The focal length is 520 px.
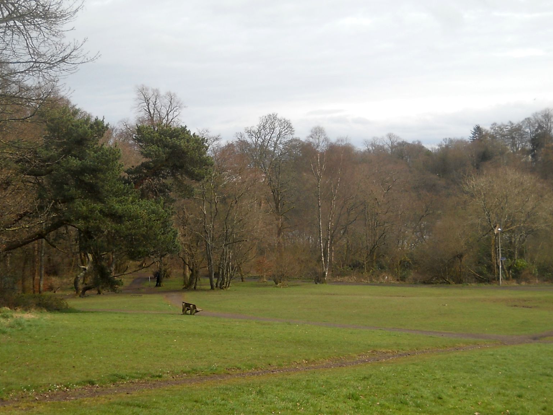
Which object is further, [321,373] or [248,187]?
[248,187]

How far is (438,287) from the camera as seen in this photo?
1880 inches

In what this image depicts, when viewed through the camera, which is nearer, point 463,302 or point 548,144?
point 463,302

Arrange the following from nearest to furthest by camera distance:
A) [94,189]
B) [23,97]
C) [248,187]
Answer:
[23,97] < [94,189] < [248,187]

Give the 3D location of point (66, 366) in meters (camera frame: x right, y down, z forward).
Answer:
(-4.75, 3.60, 12.01)

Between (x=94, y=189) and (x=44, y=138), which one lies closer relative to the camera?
(x=44, y=138)

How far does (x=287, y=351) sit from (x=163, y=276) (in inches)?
1607

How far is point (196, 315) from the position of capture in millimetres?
25477

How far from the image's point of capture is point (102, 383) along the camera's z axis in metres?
10.9

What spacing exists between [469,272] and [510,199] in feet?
26.9

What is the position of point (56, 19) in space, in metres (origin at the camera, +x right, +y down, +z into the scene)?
(-3.57, -3.05, 8.60)

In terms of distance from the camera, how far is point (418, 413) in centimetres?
919

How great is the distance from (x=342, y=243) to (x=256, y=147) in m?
15.5

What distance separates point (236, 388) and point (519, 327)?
1727 centimetres

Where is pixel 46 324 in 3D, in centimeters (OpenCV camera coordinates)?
(-779, 398, 1797)

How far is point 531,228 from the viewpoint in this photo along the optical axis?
50.4m

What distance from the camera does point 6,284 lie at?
2728 cm

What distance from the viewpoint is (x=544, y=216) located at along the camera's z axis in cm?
4943

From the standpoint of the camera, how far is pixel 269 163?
61.2 meters

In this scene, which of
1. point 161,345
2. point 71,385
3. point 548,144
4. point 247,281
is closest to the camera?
point 71,385

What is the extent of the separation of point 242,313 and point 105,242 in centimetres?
780

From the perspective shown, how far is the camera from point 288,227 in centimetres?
6150

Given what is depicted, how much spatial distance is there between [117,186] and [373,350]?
50.3 feet
